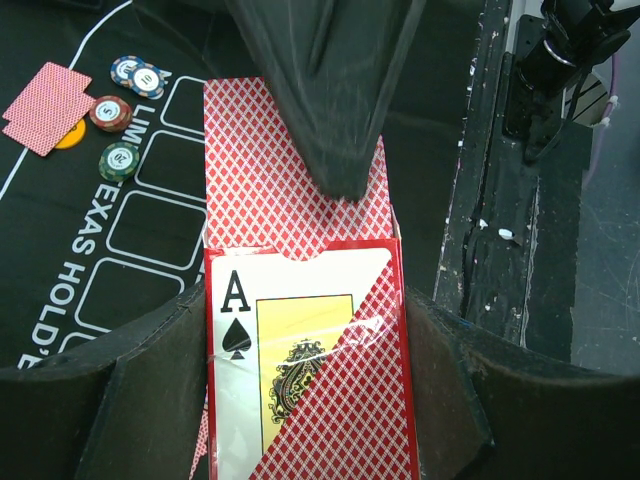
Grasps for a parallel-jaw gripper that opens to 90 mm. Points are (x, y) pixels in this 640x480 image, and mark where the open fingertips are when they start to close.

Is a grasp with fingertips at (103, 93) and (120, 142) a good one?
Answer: Yes

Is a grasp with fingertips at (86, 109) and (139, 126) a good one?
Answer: Yes

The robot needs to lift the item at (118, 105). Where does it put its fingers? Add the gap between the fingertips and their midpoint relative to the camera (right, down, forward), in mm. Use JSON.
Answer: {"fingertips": [[87, 131], [138, 104]], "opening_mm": 64, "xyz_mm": [-229, -144, 446]}

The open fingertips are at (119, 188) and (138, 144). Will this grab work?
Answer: Yes

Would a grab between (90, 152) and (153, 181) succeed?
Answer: Yes

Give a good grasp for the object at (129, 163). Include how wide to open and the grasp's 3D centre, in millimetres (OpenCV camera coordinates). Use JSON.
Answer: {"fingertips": [[96, 182], [147, 149]], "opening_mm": 66, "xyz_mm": [-210, -86, 431]}

